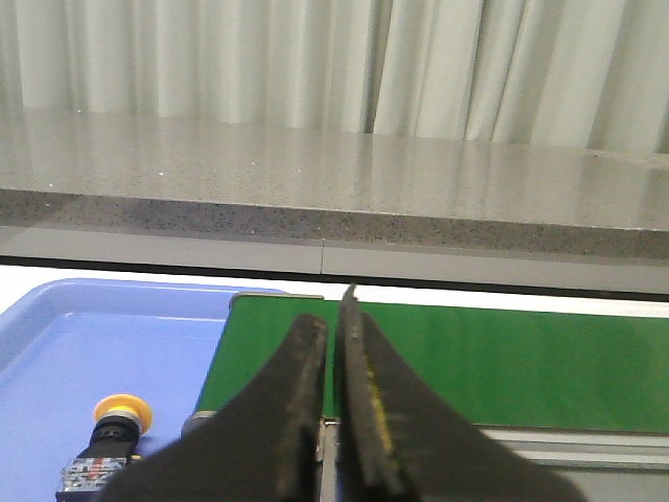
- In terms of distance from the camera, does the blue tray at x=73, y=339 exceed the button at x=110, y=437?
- yes
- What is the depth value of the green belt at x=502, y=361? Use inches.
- 14.8 in
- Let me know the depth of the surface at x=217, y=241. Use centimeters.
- 62.5 cm
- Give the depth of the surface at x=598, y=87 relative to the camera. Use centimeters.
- 112.4 cm
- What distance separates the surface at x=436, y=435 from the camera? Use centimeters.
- 6.8 cm
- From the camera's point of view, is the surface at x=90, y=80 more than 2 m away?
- no
